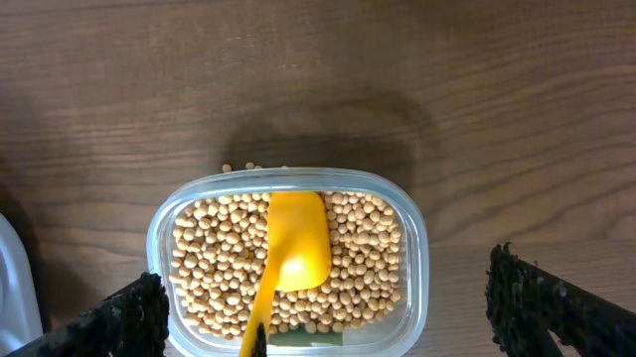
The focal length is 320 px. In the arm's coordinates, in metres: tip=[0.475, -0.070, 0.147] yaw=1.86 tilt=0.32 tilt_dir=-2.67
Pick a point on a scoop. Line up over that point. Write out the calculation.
Scoop: at (299, 251)
Spot straight below the gripper: (325, 214)
Gap right in the image: about -0.013 m
Gap up in the image: about -0.017 m
Image right, in the arm's axes = (cos(yaw), sin(yaw)) = (cos(1.86), sin(1.86)) = (-0.285, 0.958)
Image up, in the arm's axes = (-sin(yaw), cos(yaw)) = (-0.958, -0.285)
Move = gap right * image right + gap up * image up = -0.013 * (-0.285, 0.958) + (-0.017) * (-0.958, -0.285) = (0.020, -0.008) m
Goal = tip + move = (0.475, -0.070) + (0.020, -0.008) = (0.495, -0.078) m
Distance to move = sqrt(0.020^2 + (-0.008)^2) = 0.022 m
Lined up before moving (within 0.02 m)? 0.022 >= 0.02, so no
